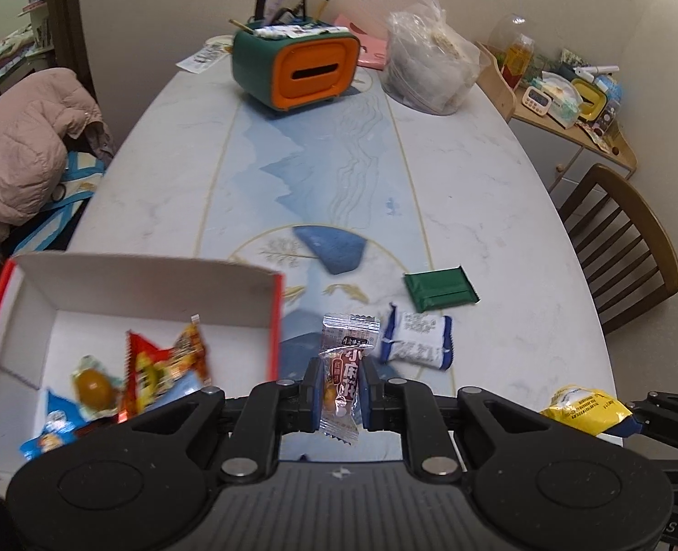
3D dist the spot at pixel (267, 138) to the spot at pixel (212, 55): 38.6 cm.
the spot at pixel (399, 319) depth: 35.9 cm.
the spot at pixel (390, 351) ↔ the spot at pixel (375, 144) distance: 36.4 cm.
